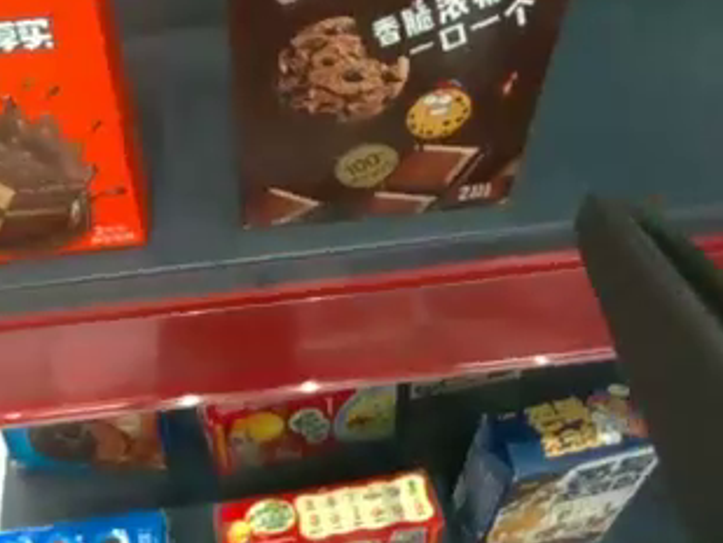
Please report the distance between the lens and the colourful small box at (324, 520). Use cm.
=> ~51.6 centimeters
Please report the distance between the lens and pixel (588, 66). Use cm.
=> ~31.7 centimeters
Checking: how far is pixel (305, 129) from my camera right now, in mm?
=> ~224 millimeters
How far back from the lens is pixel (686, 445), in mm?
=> ~106 millimeters
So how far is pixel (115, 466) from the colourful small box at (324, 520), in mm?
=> ~186 millimeters
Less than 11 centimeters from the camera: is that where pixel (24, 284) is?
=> no
